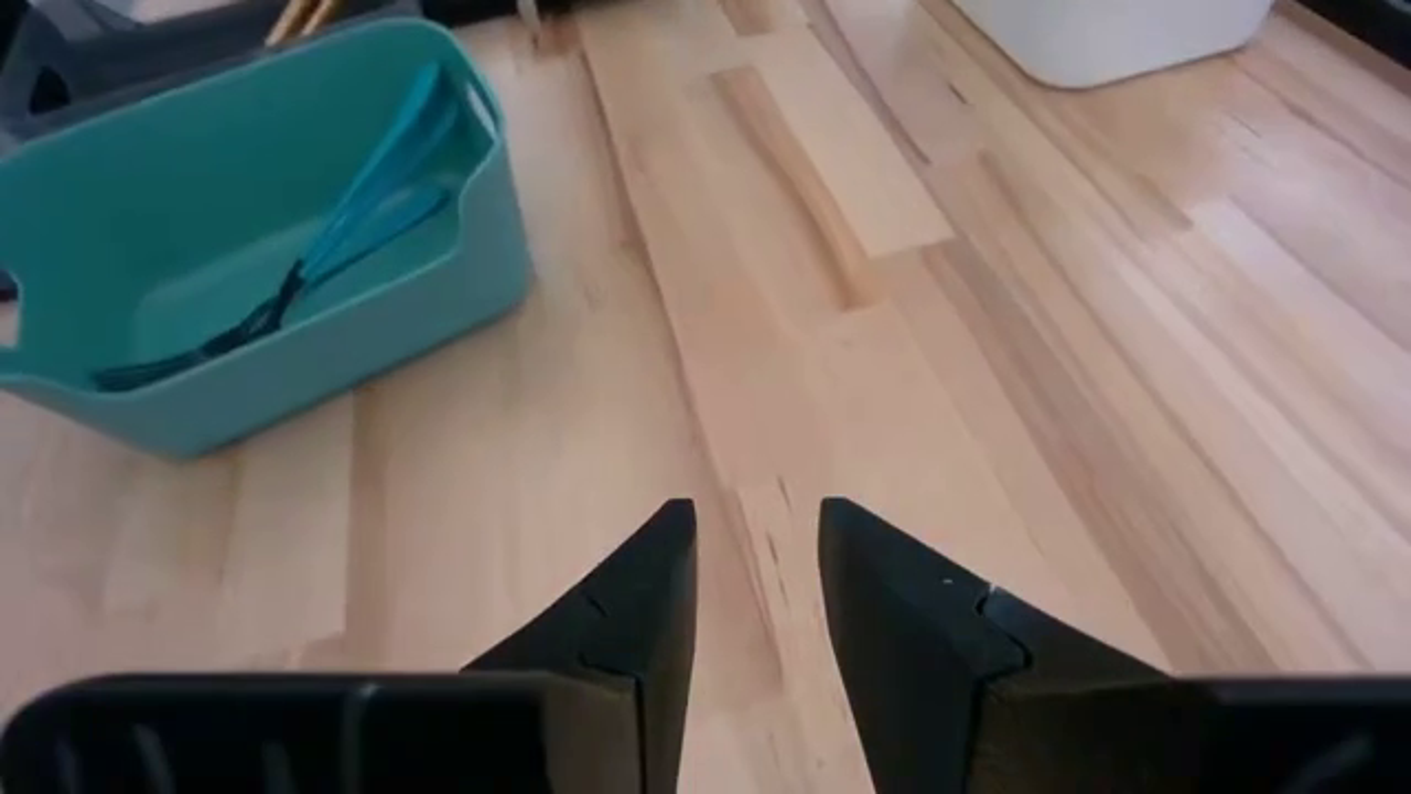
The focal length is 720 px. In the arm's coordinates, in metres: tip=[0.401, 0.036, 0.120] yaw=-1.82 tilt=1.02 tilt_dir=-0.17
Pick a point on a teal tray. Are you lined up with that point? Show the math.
Teal tray: pixel (168, 199)
Going straight down, the gripper lands at: (789, 730)
Gap right in the picture ≈ -0.268 m
Gap up in the picture ≈ 0.220 m
Picture right, in the arm's axes = (cos(yaw), sin(yaw)) = (cos(-1.82), sin(-1.82)) = (-0.247, -0.969)
Picture up, in the arm's axes = (-sin(yaw), cos(yaw)) = (0.969, -0.247)
Move = gap right * picture right + gap up * picture up = -0.268 * (-0.247, -0.969) + 0.220 * (0.969, -0.247) = (0.279, 0.205) m
New position = tip + move = (0.401, 0.036) + (0.279, 0.205) = (0.680, 0.241) m
Length of the move = sqrt(0.279^2 + 0.205^2) = 0.346 m
Lined up (within 0.02 m)? 0.346 >= 0.02, so no
